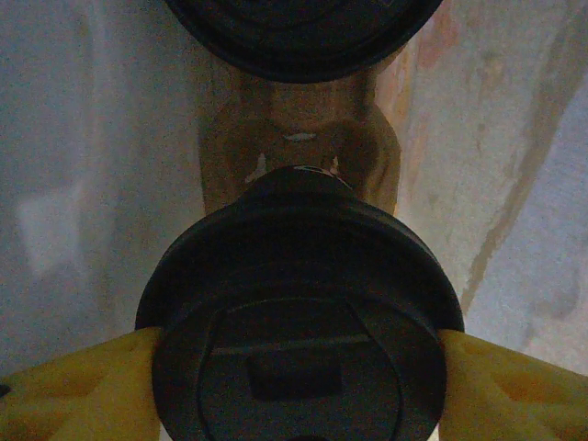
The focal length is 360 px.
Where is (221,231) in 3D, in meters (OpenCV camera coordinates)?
(-0.016, 0.003, 0.082)

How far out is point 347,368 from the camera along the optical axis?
76 millimetres

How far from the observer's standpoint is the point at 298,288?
2.73 inches

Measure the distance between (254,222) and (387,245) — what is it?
0.102ft

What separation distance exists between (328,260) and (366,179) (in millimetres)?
125

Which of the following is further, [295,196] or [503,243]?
[503,243]

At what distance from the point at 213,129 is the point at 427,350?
0.148 metres

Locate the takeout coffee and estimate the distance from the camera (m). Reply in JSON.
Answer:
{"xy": [299, 312], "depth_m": 0.071}

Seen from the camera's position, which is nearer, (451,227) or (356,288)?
(356,288)

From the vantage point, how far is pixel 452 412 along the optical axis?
80 mm

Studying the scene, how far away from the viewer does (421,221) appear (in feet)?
0.558

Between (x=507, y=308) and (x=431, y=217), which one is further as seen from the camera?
(x=431, y=217)

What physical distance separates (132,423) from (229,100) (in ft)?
0.477

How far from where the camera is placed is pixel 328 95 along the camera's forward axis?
0.173 m

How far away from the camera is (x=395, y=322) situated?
0.237 feet

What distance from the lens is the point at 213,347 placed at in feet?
0.243

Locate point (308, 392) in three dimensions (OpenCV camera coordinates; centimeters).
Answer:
(0.3, 3.8, 7.9)

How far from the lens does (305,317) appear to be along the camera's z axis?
0.072 m
